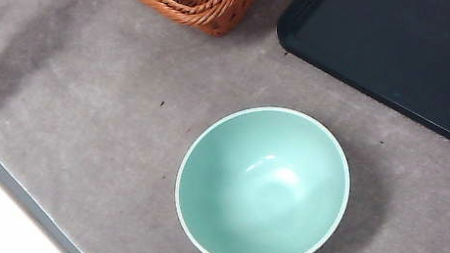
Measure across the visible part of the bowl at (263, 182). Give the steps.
Real size ≈ 11.7 cm
Edge pixels: (175, 189), (348, 189)
Apparent size = 348 - 175 = 173 px
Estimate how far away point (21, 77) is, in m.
0.498
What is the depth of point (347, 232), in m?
0.327
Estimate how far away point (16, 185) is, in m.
0.449
